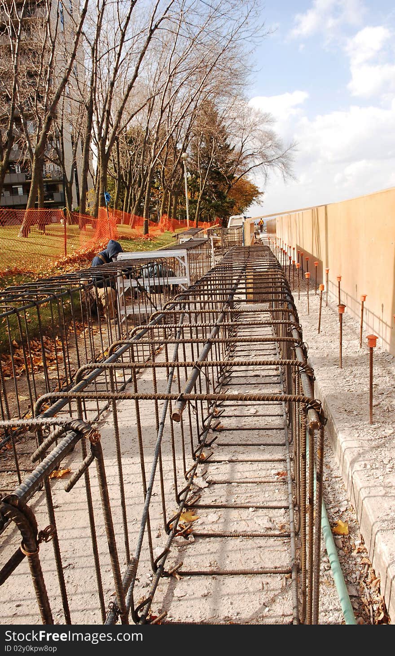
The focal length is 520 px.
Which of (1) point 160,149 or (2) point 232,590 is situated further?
(1) point 160,149

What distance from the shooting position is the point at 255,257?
9492 mm

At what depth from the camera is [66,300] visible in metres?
12.0

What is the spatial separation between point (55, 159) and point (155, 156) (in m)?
13.2

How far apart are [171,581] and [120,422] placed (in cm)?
290

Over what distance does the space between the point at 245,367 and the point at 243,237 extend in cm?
2116

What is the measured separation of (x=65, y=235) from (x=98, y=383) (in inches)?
399

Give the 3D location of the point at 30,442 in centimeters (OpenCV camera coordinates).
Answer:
(-179, 123, 559)

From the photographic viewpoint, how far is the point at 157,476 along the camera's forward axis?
450 cm

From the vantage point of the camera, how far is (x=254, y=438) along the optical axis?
17.1 feet

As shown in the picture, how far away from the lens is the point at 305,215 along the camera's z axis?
19625 mm

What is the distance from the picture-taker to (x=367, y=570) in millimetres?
3256

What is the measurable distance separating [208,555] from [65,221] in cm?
1413

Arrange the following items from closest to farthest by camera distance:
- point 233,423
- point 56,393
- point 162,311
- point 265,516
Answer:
1. point 56,393
2. point 265,516
3. point 162,311
4. point 233,423

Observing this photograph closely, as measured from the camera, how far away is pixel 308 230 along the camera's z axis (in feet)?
62.0

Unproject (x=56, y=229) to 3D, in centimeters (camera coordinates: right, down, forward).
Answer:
(-563, -394, 2083)

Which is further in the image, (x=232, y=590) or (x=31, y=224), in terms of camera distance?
(x=31, y=224)

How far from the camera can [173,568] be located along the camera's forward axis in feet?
10.8

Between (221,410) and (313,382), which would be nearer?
(313,382)

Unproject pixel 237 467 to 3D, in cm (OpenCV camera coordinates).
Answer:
(36, 124, 461)

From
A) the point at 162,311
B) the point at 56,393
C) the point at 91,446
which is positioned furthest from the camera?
the point at 162,311

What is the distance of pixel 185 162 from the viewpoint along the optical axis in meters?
49.2
